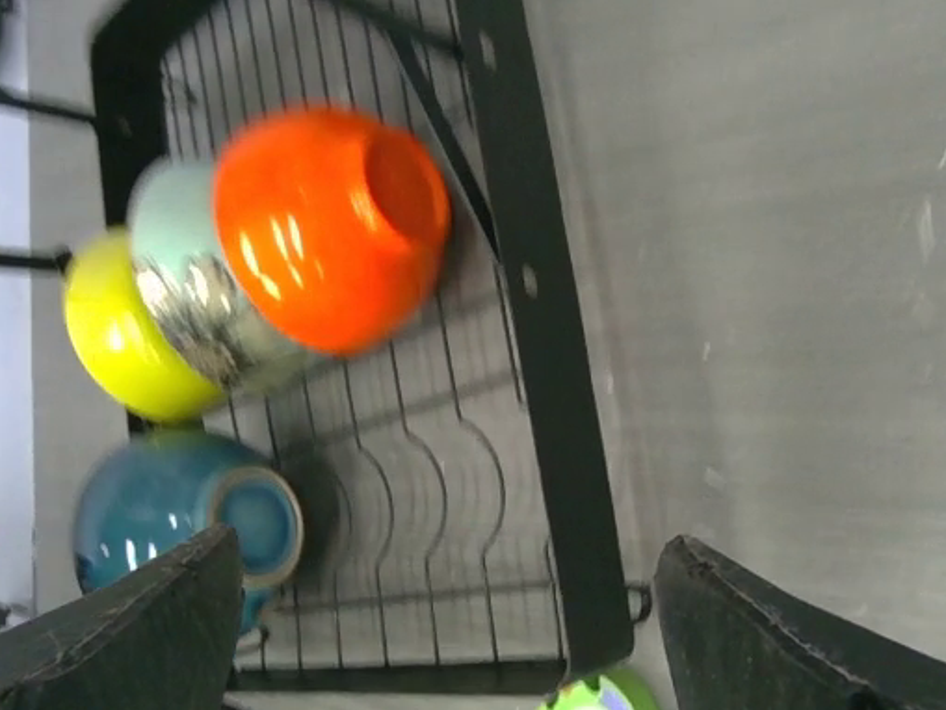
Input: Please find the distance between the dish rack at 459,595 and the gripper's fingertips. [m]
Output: The separation between the fingertips and the dish rack at 459,595 measures 0.260 m.
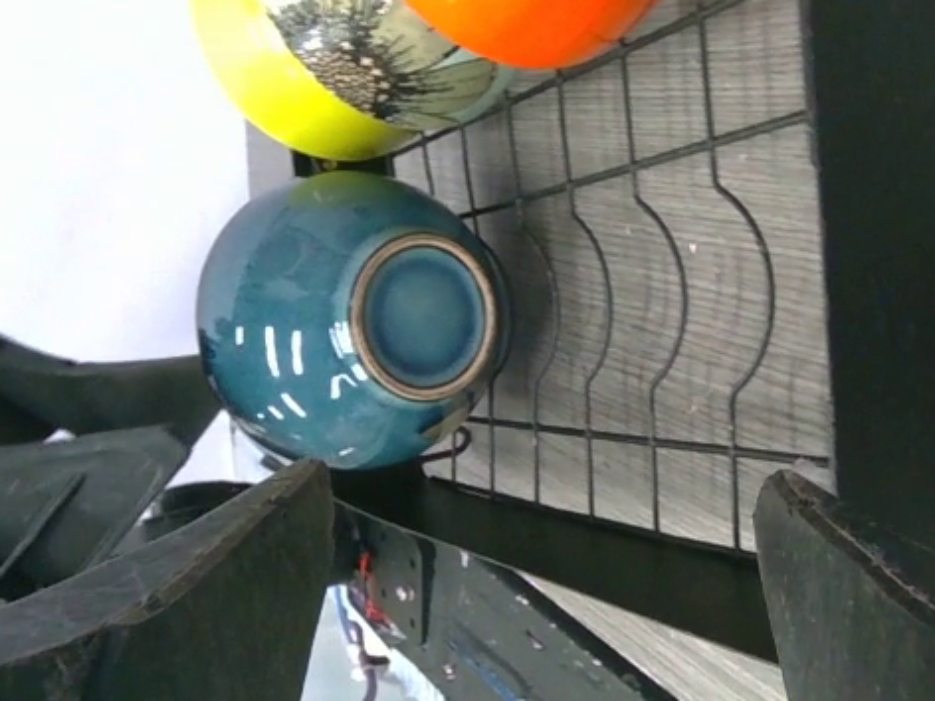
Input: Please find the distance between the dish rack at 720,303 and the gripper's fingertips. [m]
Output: The separation between the fingertips and the dish rack at 720,303 measures 0.150 m.
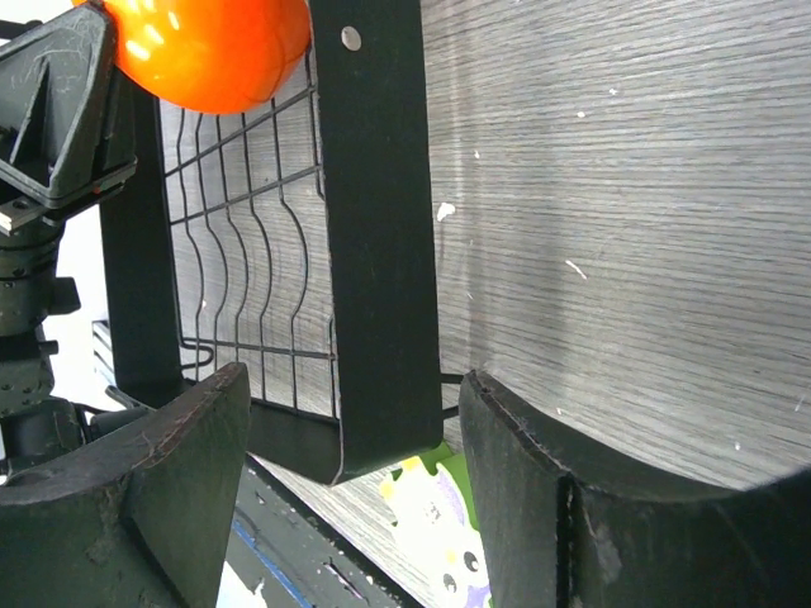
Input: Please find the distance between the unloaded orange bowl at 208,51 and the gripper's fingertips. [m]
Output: The separation between the fingertips and the unloaded orange bowl at 208,51 measures 0.151 m.
